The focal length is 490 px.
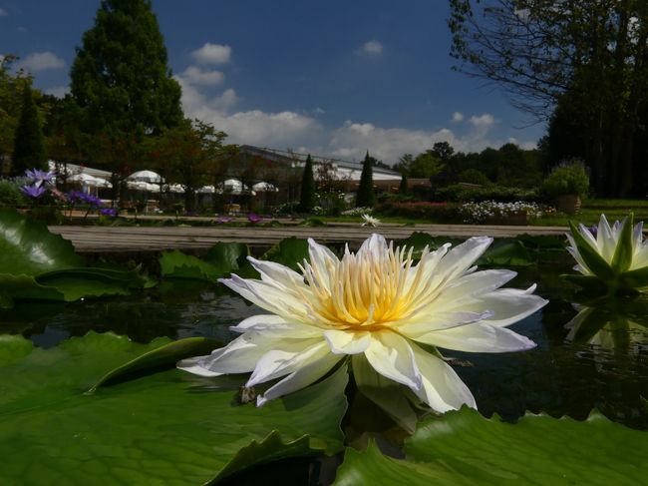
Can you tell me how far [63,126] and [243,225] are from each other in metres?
22.0

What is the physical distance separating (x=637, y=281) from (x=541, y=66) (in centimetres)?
1587

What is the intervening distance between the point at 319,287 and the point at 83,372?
0.99 feet

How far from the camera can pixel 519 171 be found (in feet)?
125

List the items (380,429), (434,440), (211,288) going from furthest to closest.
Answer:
(211,288), (380,429), (434,440)

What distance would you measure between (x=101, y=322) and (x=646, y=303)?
129cm

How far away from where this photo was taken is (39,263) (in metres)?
1.23

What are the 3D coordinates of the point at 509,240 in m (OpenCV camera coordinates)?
(0.86, -0.01, 2.28)

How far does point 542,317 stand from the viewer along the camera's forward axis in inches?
43.8

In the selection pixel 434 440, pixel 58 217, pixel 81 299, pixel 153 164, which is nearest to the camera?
pixel 434 440

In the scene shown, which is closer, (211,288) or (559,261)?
(211,288)

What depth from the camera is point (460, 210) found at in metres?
12.2

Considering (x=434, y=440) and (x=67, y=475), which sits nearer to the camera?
(x=67, y=475)

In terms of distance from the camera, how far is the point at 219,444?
0.39 meters

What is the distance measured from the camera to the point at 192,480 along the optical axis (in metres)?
0.34

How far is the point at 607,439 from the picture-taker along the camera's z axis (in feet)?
1.43

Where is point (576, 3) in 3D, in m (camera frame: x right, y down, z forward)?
(7.12, -6.74, 13.93)

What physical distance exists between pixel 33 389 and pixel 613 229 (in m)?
1.24

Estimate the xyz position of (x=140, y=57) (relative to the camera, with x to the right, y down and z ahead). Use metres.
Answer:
(-9.34, -9.42, 25.11)

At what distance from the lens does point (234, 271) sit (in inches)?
61.9

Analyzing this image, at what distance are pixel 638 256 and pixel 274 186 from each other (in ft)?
74.8

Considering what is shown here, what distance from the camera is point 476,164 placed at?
47.6 meters

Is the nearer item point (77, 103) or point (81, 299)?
point (81, 299)
